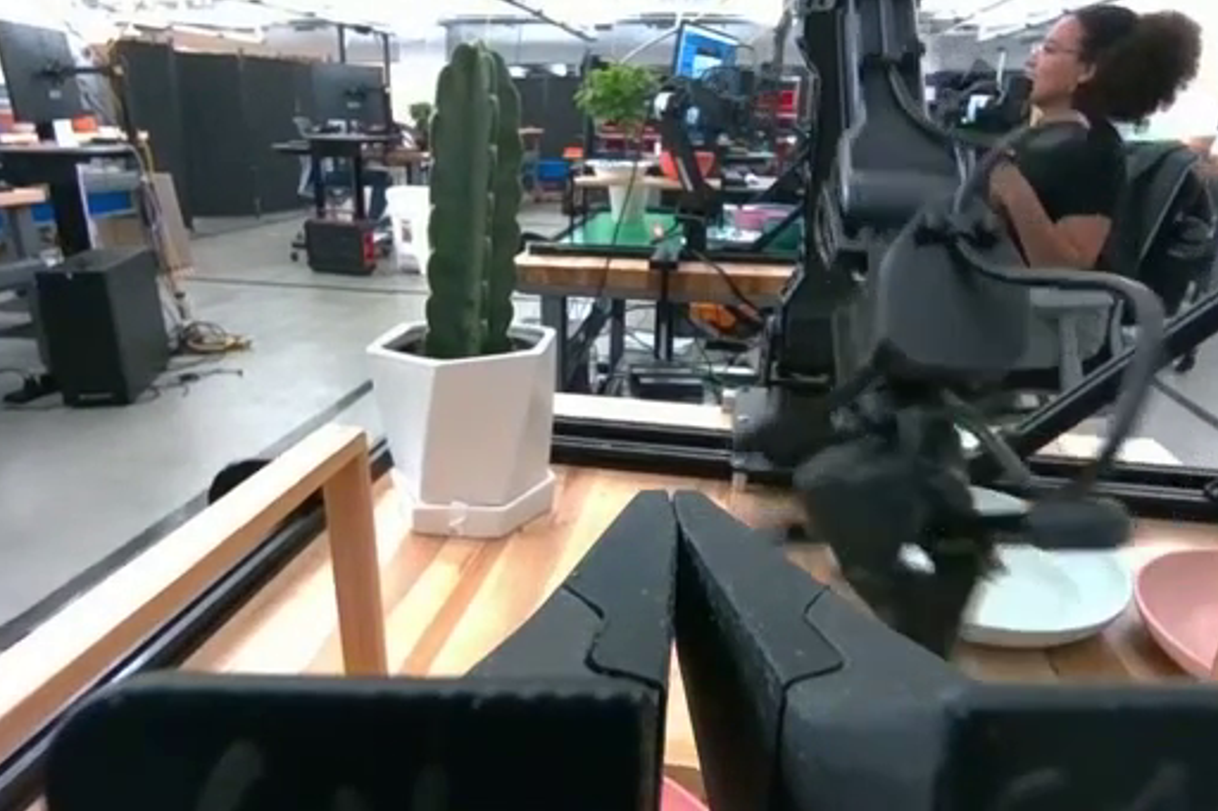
Compared with the green cactus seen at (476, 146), is the plate seen at (1185, 583) further right or left in the photo?
Right.
For moving the plate seen at (1185, 583) to the green cactus, state the direction in the image: up or down.
Up.
Is the green cactus too wide for fingers limited to a 8 centimetres opening? (yes/no)
No.
